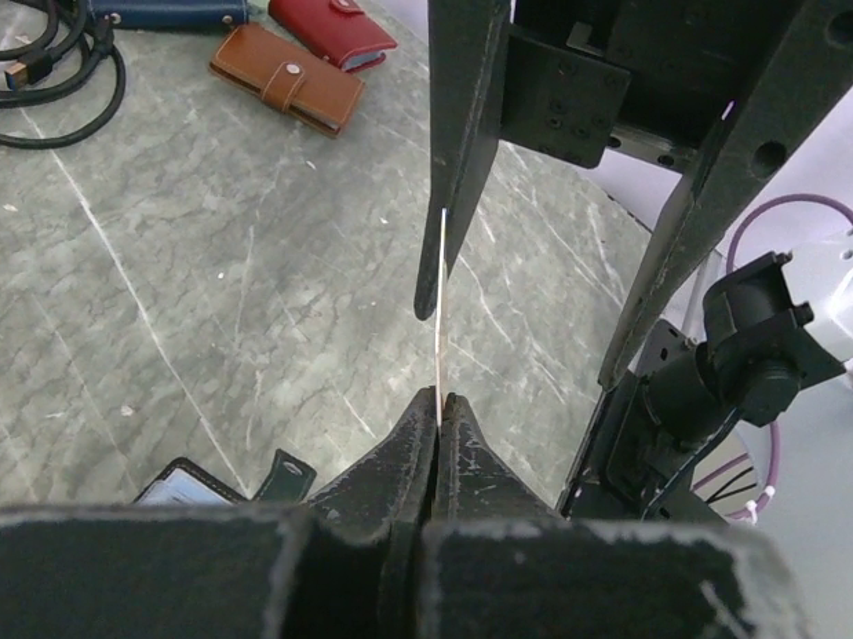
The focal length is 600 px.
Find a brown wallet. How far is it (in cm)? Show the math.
Position in the image: (299, 86)
Edge pixels: (222, 42), (351, 113)
Size in the image = √((351 − 222)² + (113 − 42)²) = 147 px
True size ≈ 10.4 cm
Distance = focal length × true size ÷ size in the image = 600 × 10.4 ÷ 147 = 42.4 cm
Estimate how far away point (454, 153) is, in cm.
16.8
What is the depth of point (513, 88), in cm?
19.2
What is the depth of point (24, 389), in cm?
26.9
